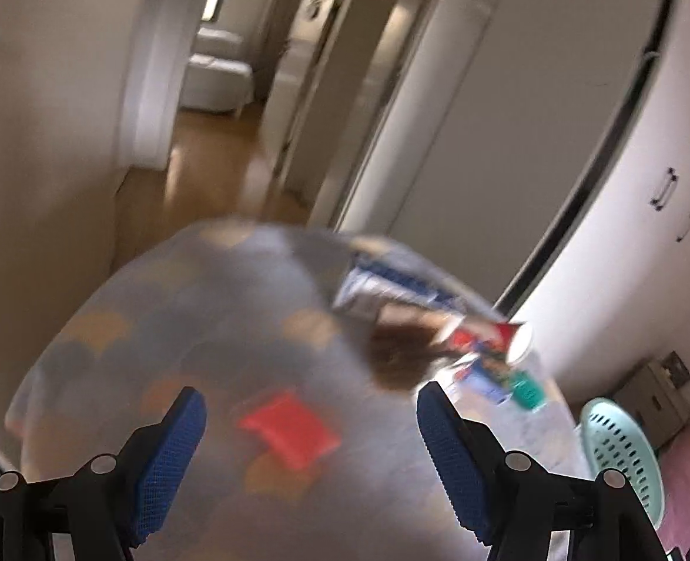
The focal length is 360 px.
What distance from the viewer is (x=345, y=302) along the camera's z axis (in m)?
0.362

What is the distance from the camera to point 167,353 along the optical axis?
25.7cm

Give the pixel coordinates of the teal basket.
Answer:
(619, 457)

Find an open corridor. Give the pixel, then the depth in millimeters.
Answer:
(219, 145), 2616 millimeters

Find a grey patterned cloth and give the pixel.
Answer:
[196, 333]

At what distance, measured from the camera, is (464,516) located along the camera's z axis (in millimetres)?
72

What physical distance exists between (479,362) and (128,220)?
5.664 ft

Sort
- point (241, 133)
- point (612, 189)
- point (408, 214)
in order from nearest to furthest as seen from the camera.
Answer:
1. point (612, 189)
2. point (408, 214)
3. point (241, 133)

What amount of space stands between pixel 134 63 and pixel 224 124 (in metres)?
1.503

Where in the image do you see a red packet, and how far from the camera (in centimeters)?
[290, 430], 25.1 centimeters

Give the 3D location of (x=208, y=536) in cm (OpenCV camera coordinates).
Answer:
(-8.1, 15.7, 17.0)

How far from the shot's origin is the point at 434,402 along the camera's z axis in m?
0.103

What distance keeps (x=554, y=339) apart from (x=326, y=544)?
1012mm

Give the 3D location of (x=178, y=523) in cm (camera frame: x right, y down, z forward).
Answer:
(-10.0, 14.9, 16.8)

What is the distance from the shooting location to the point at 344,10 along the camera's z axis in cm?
170.6

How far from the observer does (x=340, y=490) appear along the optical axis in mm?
230

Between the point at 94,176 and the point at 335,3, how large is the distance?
191.8 cm

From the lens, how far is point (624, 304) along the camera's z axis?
1010mm

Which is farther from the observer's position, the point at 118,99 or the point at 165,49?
the point at 165,49

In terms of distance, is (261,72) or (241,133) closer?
(241,133)

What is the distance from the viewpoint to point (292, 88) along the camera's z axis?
2356 millimetres
